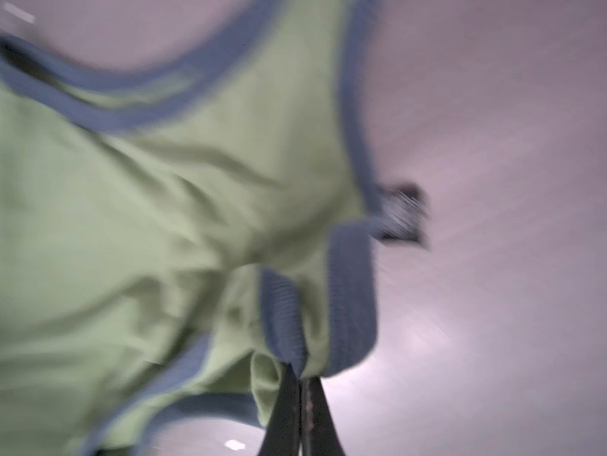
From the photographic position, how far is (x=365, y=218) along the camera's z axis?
178 mm

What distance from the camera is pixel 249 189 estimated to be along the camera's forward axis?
0.191 m

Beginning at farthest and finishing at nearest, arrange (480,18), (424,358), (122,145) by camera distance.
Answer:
(122,145), (424,358), (480,18)

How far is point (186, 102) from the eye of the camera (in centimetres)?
19.4

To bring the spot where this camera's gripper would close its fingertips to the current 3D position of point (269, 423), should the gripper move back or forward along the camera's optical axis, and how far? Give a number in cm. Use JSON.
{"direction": "back", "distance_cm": 2.6}

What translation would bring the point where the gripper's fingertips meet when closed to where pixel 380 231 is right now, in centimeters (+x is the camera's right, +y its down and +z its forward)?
(5.2, -4.9, 8.3)

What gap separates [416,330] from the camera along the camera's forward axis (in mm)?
182

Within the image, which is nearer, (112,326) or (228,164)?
(228,164)

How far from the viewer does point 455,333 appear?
0.580ft

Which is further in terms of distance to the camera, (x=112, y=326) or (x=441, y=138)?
(x=112, y=326)

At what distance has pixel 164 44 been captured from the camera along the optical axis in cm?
19.3

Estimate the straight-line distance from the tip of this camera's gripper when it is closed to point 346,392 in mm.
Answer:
129

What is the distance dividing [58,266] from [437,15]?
34.7 centimetres

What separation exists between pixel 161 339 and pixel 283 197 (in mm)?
147

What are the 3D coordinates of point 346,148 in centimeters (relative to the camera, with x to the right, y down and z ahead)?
(3.0, -5.1, 17.6)

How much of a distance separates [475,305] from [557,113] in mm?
121

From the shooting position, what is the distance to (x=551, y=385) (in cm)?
16.8

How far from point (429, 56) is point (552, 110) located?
0.259ft

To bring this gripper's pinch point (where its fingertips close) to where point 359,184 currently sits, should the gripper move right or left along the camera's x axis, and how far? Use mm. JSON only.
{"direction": "right", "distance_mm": 36}

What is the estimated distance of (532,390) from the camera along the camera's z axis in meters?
0.171

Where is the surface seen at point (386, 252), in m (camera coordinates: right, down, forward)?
(0.059, 0.016, 0.179)

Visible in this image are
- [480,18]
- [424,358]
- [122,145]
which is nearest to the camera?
[480,18]

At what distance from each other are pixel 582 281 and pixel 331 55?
0.691ft

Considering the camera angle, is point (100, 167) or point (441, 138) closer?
point (441, 138)

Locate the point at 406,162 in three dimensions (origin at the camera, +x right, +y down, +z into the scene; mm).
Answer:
(69, -41, 169)

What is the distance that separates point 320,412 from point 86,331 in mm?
252

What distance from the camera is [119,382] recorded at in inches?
9.07
